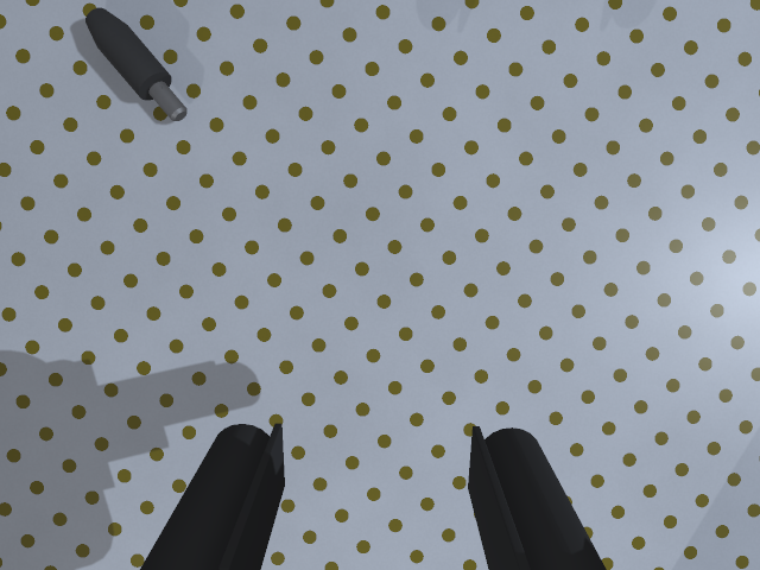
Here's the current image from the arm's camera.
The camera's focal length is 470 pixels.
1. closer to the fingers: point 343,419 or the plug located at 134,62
The answer is point 343,419.
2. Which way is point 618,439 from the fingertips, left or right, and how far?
Should be 0.075 m right.
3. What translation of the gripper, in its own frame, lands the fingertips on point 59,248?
Head 0.096 m left, 0.025 m up and 0.065 m forward.
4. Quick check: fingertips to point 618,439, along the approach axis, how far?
0.054 m from the fingertips.
